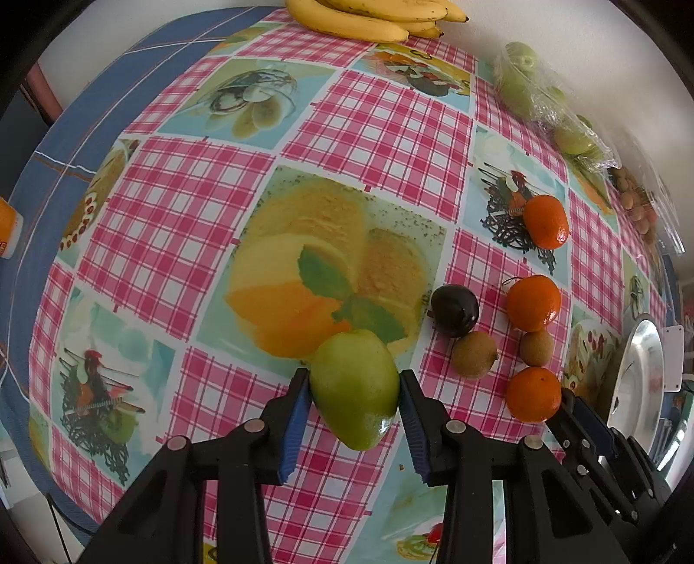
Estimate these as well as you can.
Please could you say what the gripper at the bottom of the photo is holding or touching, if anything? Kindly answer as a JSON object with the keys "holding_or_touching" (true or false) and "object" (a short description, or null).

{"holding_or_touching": true, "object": "green oval fruit"}

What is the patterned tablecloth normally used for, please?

Covering and protecting a table

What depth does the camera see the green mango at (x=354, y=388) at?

About 9.8 cm

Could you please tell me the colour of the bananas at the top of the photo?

The bananas are yellow.

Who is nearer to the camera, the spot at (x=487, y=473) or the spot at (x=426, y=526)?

The spot at (x=487, y=473)

